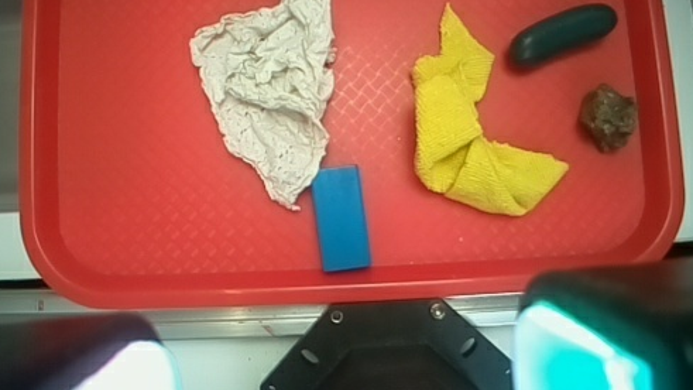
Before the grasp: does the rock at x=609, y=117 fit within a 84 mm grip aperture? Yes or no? yes
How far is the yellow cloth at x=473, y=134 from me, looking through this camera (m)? approximately 0.273 m
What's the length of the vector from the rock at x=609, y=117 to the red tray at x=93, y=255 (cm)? approximately 33.2 cm
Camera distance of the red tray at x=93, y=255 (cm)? approximately 29.5 cm
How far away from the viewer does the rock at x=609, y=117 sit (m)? approximately 0.270 m
